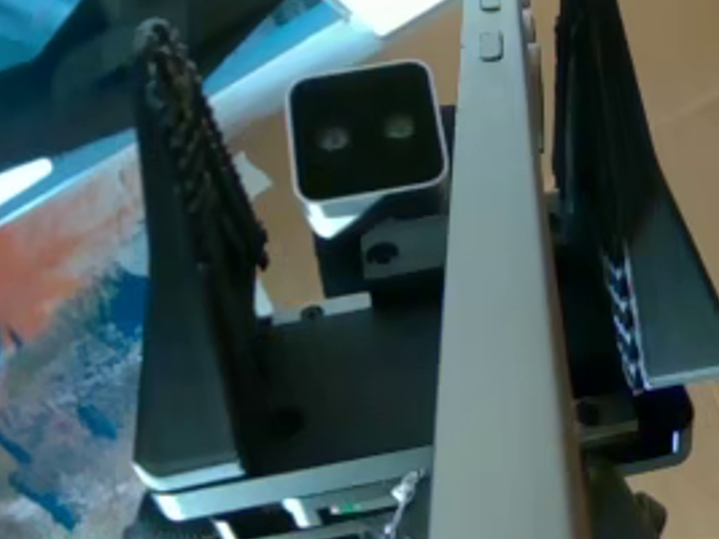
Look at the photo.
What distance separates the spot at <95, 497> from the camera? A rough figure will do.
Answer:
85 cm
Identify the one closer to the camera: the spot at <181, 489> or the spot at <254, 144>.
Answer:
The spot at <181, 489>
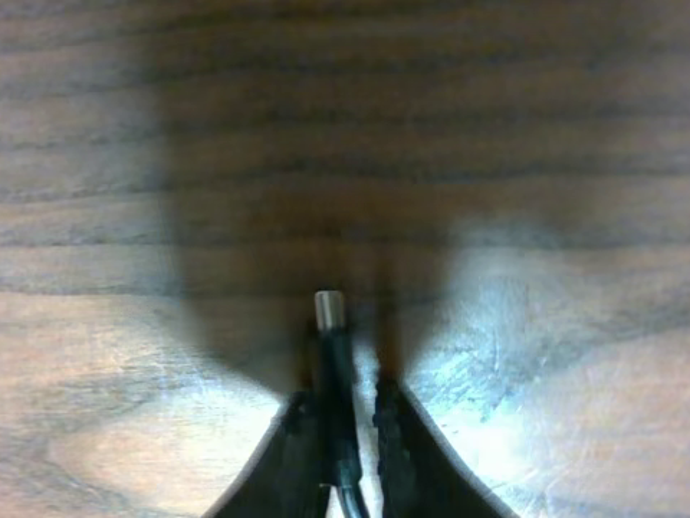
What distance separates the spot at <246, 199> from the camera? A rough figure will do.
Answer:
8 cm
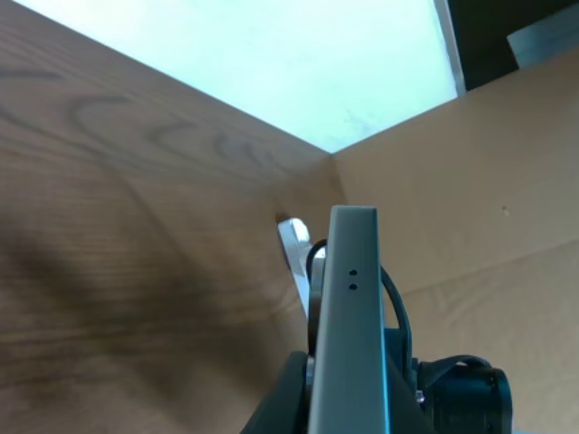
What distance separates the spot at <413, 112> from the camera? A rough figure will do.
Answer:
105 cm
